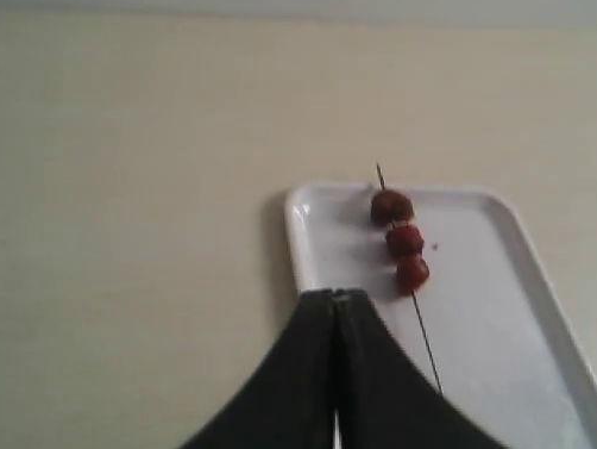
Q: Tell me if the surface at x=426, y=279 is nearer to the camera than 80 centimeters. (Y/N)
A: Y.
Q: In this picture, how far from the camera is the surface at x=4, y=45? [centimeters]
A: Around 45.0 centimeters.
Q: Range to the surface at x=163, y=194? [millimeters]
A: Around 405 millimeters.
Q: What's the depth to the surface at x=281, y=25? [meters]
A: Around 0.544 meters.
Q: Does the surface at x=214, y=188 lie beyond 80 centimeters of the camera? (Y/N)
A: N.
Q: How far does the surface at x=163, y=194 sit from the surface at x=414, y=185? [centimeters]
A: Around 19.2 centimeters.
